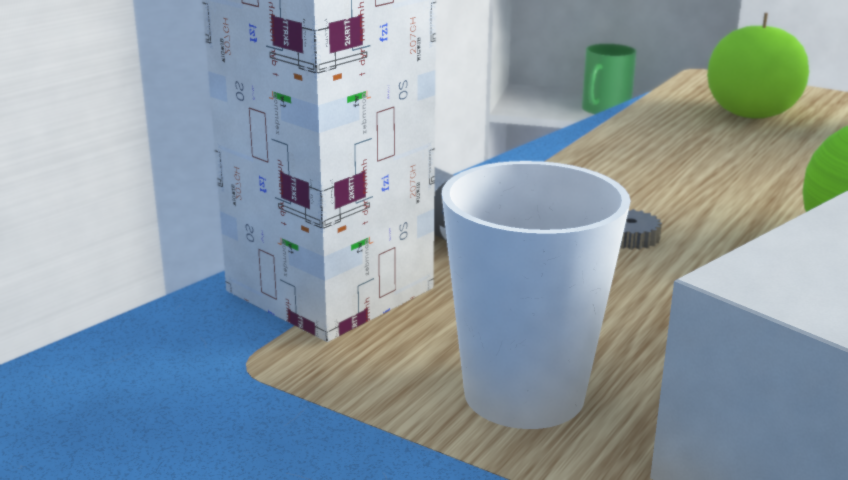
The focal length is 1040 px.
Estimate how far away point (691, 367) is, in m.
0.344
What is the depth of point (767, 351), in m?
0.320
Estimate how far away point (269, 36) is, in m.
0.418
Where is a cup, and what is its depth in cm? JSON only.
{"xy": [530, 284], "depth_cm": 36.5}
